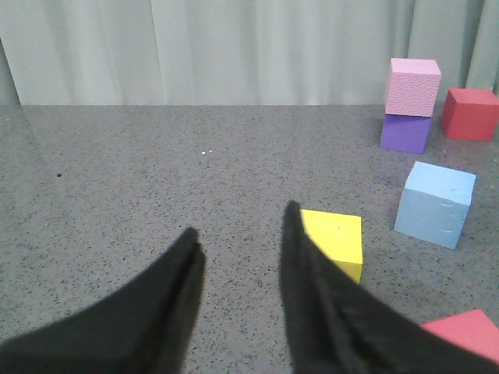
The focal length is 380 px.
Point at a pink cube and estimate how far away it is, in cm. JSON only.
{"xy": [413, 85], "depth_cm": 50.7}
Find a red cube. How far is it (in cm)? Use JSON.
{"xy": [470, 116], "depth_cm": 56.7}
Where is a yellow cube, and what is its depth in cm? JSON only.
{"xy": [335, 233], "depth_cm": 33.3}
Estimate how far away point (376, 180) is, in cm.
50.5
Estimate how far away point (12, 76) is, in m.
0.736
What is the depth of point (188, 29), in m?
0.668
